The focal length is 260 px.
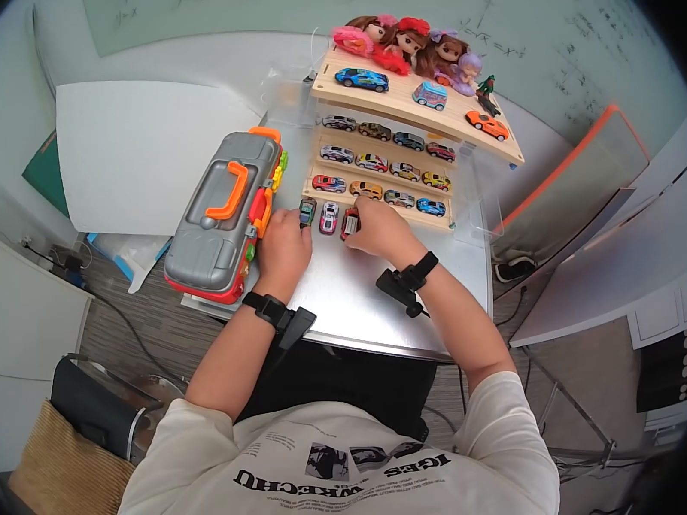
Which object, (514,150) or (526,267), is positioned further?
(526,267)

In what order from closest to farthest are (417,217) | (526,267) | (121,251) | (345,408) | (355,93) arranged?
1. (355,93)
2. (345,408)
3. (417,217)
4. (121,251)
5. (526,267)

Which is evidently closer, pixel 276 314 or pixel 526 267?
pixel 276 314

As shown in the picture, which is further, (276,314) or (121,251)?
(121,251)

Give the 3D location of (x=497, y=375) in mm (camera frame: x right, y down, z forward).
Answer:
(217, 161, 293)

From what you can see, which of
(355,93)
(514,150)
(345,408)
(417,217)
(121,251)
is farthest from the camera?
(121,251)

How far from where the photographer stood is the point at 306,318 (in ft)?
1.25

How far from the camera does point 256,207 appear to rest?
13.69 inches

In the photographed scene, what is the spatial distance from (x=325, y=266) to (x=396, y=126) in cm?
38.3

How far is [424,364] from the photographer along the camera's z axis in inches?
20.64

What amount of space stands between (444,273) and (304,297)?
0.23 m

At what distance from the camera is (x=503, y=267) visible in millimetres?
1392

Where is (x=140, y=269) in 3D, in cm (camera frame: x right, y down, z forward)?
(-99.4, 5.8, 102.0)

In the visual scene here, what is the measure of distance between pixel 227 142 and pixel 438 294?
40.3 centimetres

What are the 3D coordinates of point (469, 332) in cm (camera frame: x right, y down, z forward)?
(18.0, 10.6, 33.5)

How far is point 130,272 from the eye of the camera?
99.9cm

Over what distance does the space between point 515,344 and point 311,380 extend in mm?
1363

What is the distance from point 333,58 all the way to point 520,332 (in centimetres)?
165.1

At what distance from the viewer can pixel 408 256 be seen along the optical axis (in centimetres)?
36.9

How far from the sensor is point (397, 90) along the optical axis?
314mm

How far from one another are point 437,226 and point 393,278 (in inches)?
7.91

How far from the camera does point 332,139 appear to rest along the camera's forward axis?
56.6 cm

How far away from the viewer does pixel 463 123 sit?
0.31 metres
